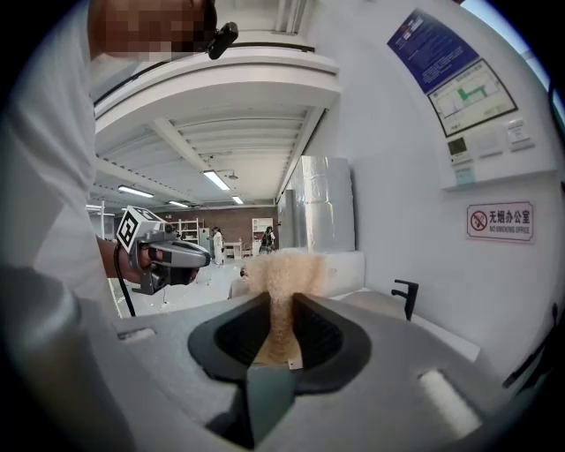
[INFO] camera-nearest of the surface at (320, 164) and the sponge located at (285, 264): The sponge located at (285, 264).
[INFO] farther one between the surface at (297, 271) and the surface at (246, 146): The surface at (246, 146).
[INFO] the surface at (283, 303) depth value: 8.7 centimetres.
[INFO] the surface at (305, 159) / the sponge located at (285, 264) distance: 91.8 centimetres.
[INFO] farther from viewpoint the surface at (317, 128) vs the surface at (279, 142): The surface at (279, 142).
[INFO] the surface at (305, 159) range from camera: 85.9 centimetres.
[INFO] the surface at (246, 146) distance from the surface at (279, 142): 60.4 centimetres.
